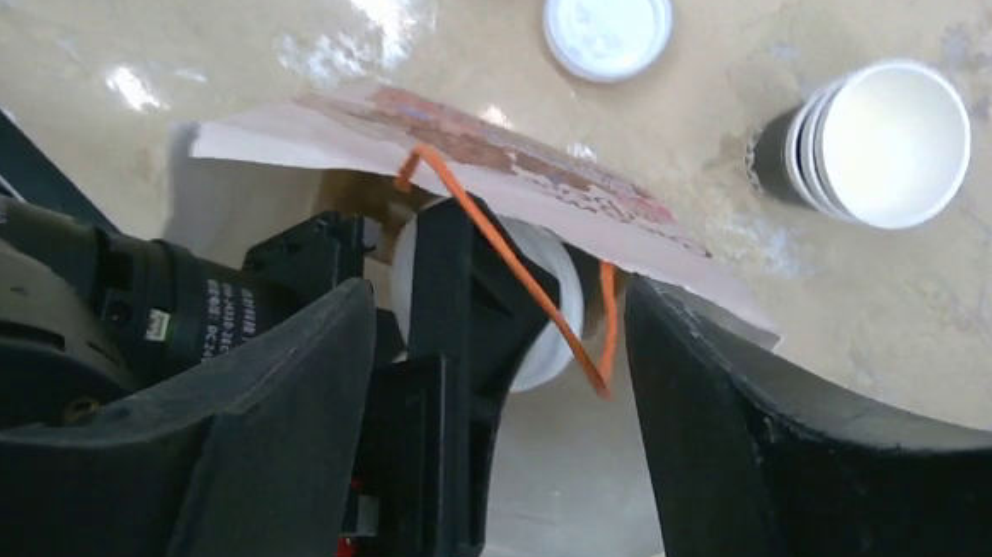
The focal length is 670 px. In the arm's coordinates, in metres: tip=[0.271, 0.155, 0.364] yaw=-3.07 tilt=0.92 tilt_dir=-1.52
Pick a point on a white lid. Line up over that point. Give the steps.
White lid: at (607, 9)
Where the gripper would land: (488, 271)
Gap right in the picture ≈ 0.091 m
Gap up in the picture ≈ 0.179 m
Picture right, in the arm's axes = (cos(yaw), sin(yaw)) = (cos(-3.07), sin(-3.07)) = (-0.997, -0.072)
Picture up, in the arm's axes = (-sin(yaw), cos(yaw)) = (0.072, -0.997)
Move = gap right * picture right + gap up * picture up = 0.091 * (-0.997, -0.072) + 0.179 * (0.072, -0.997) = (-0.078, -0.185) m
Goal = tip + move = (0.271, 0.155) + (-0.078, -0.185) = (0.193, -0.030) m
Distance to move = sqrt((-0.078)^2 + (-0.185)^2) = 0.201 m
Lined up to begin with (within 0.02 m)? 0.201 >= 0.02, so no
